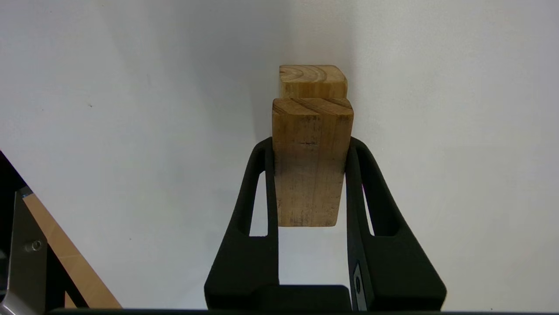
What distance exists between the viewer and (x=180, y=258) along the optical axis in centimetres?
20.8

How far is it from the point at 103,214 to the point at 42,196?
0.04 m

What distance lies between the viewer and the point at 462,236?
21.0 cm

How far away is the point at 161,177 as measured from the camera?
0.17 m

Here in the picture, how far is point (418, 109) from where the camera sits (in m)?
0.16

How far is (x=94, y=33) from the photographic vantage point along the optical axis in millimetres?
130

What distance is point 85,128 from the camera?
0.503ft

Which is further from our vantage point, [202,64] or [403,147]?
[403,147]

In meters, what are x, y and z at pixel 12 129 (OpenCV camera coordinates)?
(-0.145, -0.016, 0.151)

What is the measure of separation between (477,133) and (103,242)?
25.3cm

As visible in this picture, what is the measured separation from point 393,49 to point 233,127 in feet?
0.30

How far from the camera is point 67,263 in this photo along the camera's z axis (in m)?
0.28

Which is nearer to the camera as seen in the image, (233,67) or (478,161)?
(233,67)

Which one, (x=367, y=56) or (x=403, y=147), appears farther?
(x=403, y=147)

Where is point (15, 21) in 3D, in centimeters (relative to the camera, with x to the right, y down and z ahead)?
(-11.9, -6.2, 12.7)

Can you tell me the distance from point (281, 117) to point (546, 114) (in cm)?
16.2

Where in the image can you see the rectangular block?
(310, 161)

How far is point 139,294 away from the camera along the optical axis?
22.5cm
